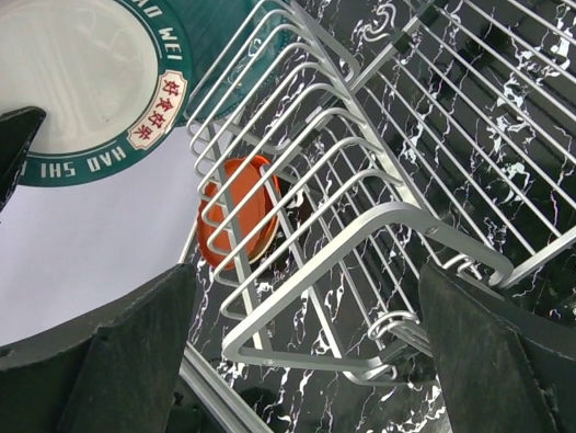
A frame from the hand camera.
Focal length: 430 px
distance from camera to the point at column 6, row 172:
13.5 in.
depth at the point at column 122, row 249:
32.7 in.
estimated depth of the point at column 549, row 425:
2.6 in.
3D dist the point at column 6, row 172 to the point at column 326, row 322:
11.7 in.
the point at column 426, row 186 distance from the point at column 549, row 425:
16.9 in.
